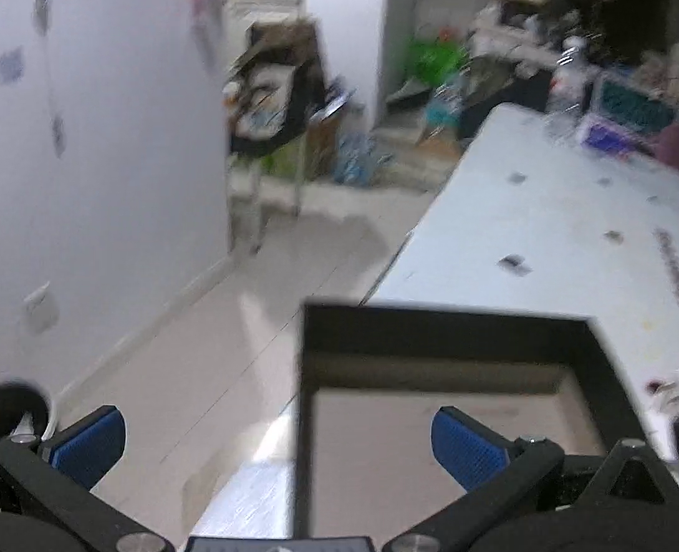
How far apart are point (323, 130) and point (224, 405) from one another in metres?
1.426

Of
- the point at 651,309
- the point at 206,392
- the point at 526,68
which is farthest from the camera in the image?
the point at 526,68

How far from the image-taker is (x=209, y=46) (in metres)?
1.102

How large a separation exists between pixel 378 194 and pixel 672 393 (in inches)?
78.05

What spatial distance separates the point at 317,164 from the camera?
219.4 cm

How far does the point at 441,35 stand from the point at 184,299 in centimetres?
189.2

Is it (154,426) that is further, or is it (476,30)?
(476,30)

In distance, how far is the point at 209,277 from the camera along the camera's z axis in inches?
57.83

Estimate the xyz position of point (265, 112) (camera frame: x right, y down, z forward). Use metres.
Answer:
(-0.218, -0.507, 1.367)

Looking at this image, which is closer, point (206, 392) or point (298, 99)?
point (206, 392)

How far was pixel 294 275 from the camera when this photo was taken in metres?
1.619

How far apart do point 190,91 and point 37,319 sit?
2.249ft

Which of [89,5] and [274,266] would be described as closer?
[89,5]

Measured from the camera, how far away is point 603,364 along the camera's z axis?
0.855 feet

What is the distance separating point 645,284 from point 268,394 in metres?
0.960

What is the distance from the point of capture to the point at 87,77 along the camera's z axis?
798 millimetres

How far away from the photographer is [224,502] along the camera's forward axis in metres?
0.220

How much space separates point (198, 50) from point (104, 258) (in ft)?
1.932

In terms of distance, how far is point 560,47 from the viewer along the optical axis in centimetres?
173.5

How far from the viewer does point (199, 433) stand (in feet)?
3.452

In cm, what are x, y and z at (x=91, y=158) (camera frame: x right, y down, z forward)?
(-53.0, -26.6, 89.0)

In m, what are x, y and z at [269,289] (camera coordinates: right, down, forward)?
(-0.232, 0.046, 1.539)

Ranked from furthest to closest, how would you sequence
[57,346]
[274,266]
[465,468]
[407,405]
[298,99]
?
1. [274,266]
2. [298,99]
3. [57,346]
4. [407,405]
5. [465,468]
